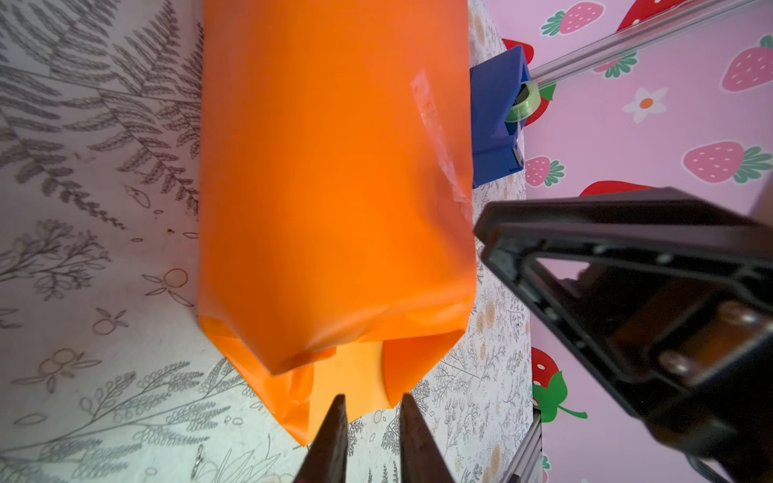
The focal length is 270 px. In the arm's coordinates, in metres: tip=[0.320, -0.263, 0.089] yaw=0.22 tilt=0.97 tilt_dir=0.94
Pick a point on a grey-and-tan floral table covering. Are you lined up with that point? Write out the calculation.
Grey-and-tan floral table covering: at (122, 395)
Going straight down, the gripper lands at: (265, 367)
Gap right in the picture ≈ -0.056 m
Gap up in the picture ≈ 0.000 m
Picture right, in the arm's axes = (cos(yaw), sin(yaw)) = (cos(0.22), sin(0.22)) = (0.976, 0.218)
Picture up, in the arm's axes = (-sin(yaw), cos(yaw)) = (-0.218, 0.976)
Move = gap right × picture right + gap up × picture up = -0.056 × (0.976, 0.218) + 0.000 × (-0.218, 0.976) = (-0.055, -0.012) m
Target = tip + move = (0.320, -0.263) + (-0.055, -0.012) = (0.265, -0.275) m
Length of the move = √((-0.055)² + (-0.012)²) = 0.056 m
Lined up (within 0.02 m)? 0.056 ≥ 0.02, so no
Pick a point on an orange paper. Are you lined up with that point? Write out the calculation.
Orange paper: at (350, 124)
Going straight down, the gripper lands at: (265, 367)
Gap right in the picture ≈ -0.019 m (measured in the arm's xy plane; from this camera angle, the point appears right of the landing spot)
Gap up in the picture ≈ 0.086 m
Picture right, in the arm's axes = (cos(yaw), sin(yaw)) = (cos(0.22), sin(0.22)) = (0.976, 0.218)
Picture up, in the arm's axes = (-sin(yaw), cos(yaw)) = (-0.218, 0.976)
Move = gap right × picture right + gap up × picture up = -0.019 × (0.976, 0.218) + 0.086 × (-0.218, 0.976) = (-0.037, 0.080) m
Target = tip + move = (0.320, -0.263) + (-0.037, 0.080) = (0.283, -0.183) m
Length of the move = √((-0.037)² + 0.080²) = 0.088 m
Lined up (within 0.02 m)? 0.088 ≥ 0.02, so no
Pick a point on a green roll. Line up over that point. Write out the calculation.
Green roll: at (524, 108)
Going straight down, the gripper lands at: (265, 367)
Gap right in the picture ≈ 0.278 m
Gap up in the picture ≈ 0.239 m
Picture right, in the arm's axes = (cos(yaw), sin(yaw)) = (cos(0.22), sin(0.22)) = (0.976, 0.218)
Picture up, in the arm's axes = (-sin(yaw), cos(yaw)) = (-0.218, 0.976)
Move = gap right × picture right + gap up × picture up = 0.278 × (0.976, 0.218) + 0.239 × (-0.218, 0.976) = (0.219, 0.294) m
Target = tip + move = (0.320, -0.263) + (0.219, 0.294) = (0.539, 0.031) m
Length of the move = √(0.219² + 0.294²) = 0.367 m
Lined up before moving (within 0.02 m)? 0.367 ≥ 0.02, so no
